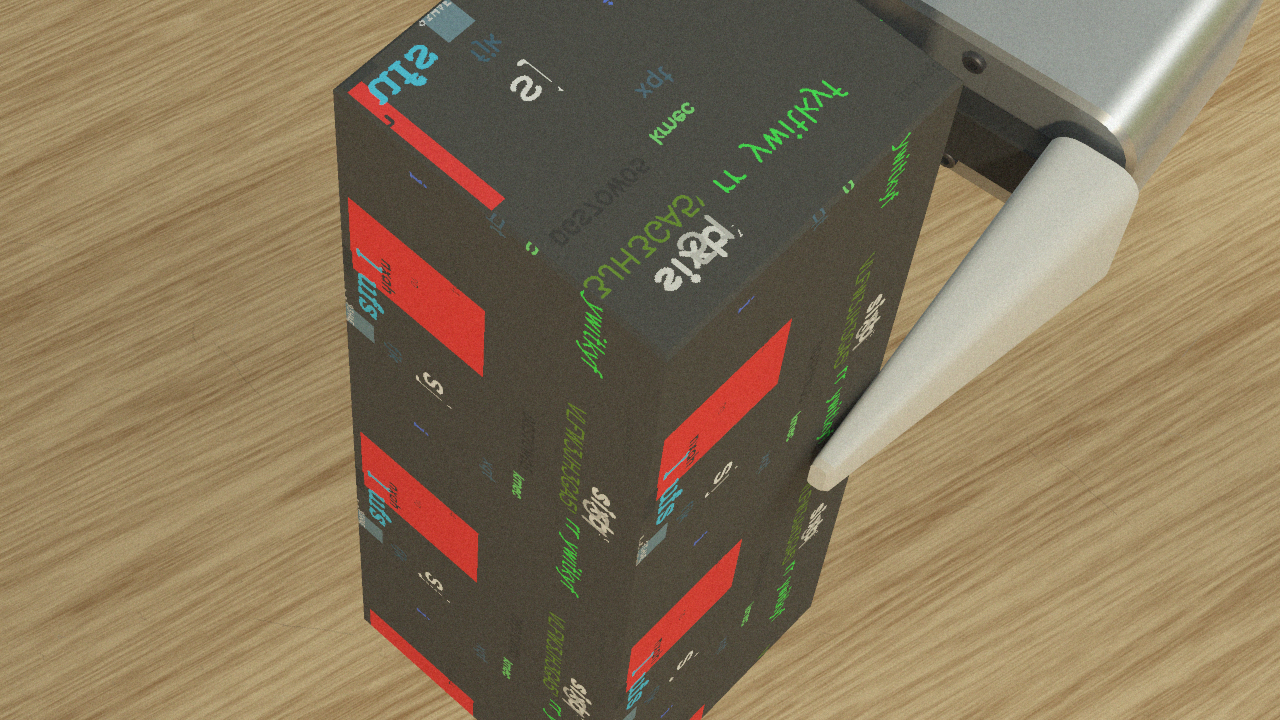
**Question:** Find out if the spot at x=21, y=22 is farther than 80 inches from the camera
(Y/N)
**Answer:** N

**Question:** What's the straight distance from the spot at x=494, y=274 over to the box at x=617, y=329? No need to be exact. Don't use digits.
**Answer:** one inch

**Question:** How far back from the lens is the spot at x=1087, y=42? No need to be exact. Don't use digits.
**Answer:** twenty-one inches

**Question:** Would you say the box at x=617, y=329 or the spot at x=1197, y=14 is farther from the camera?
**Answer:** the spot at x=1197, y=14

